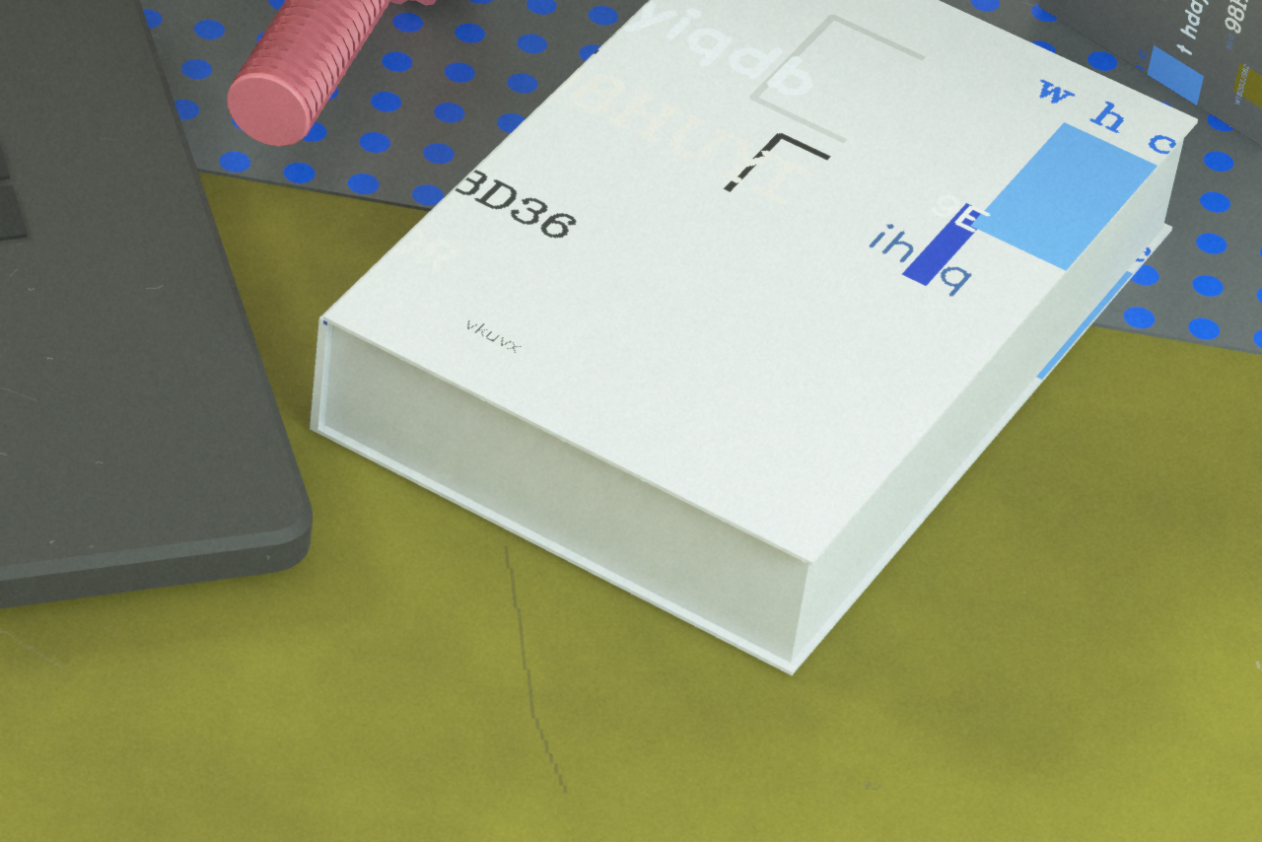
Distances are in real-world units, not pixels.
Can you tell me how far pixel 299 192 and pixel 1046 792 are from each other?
226 mm

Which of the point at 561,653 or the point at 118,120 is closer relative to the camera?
the point at 561,653

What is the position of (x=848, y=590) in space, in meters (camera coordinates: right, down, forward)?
(0.045, 0.035, 1.058)

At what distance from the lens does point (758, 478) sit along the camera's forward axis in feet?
3.400

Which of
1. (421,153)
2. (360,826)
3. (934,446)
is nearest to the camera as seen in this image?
(360,826)

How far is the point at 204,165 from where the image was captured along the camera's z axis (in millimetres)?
1137

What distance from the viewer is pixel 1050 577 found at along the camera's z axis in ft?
3.520

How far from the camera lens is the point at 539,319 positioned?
3.489 feet

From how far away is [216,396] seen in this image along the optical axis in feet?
3.500

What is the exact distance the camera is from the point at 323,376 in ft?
3.507

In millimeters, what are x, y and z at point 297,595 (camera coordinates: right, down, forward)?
(-68, 35, 1046)

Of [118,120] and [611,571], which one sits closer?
[611,571]

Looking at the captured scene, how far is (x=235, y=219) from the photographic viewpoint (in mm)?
1127

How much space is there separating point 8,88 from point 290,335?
89 mm

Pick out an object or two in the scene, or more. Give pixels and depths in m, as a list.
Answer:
- book [751, 297]: 1.075 m

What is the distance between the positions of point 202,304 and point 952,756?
18.8 cm

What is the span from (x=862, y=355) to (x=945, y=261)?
0.119 feet

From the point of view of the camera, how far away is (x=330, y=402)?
107.5cm
